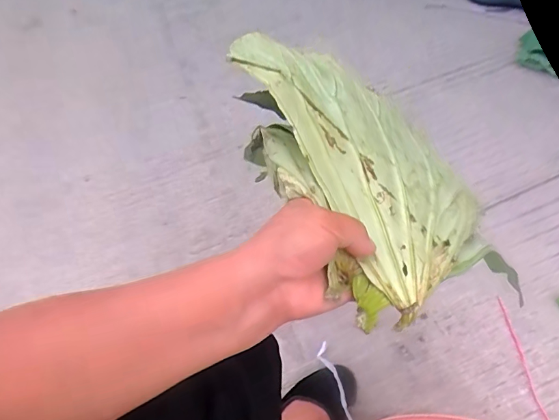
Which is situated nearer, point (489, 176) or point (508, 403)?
point (508, 403)

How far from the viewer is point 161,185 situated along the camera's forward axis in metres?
1.03

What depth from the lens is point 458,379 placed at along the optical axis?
678 mm

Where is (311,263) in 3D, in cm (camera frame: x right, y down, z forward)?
(2.0, 3.4, 27.2)

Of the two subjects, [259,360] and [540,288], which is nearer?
[259,360]

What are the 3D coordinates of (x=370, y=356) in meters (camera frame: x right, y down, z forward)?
(0.152, 0.245, 0.726)

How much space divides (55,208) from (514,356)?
3.190 ft

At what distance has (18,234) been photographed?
0.98 meters

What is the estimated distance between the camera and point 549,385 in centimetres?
66.7

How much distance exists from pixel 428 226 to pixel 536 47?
1.12m

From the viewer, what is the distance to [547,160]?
948 mm

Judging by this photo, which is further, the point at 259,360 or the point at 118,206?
the point at 118,206

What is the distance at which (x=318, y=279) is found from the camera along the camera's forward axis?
28.2 cm

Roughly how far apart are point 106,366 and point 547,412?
668 mm

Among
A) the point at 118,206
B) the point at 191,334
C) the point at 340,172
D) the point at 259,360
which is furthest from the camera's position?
the point at 118,206

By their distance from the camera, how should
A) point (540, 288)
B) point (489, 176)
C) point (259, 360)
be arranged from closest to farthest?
point (259, 360)
point (540, 288)
point (489, 176)

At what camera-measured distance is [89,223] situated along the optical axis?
1047 millimetres

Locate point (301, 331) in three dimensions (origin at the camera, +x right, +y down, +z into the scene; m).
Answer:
(0.036, 0.202, 0.723)

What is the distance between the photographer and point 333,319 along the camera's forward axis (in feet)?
2.40

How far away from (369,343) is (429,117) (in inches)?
21.56

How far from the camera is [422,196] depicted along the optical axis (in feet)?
1.18

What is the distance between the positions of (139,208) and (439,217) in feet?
2.58

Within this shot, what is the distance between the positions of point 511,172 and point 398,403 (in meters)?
0.55
